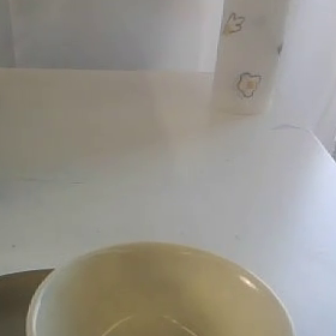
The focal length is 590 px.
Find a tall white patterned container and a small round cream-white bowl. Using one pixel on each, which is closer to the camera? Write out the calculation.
Tall white patterned container: pixel (255, 42), depth ≈ 56.2 cm
Small round cream-white bowl: pixel (163, 330), depth ≈ 31.8 cm
Comparison: 31.8 < 56.2
Answer: small round cream-white bowl
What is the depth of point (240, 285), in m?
0.298
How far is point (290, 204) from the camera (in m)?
0.470
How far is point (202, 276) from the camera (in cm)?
30.9
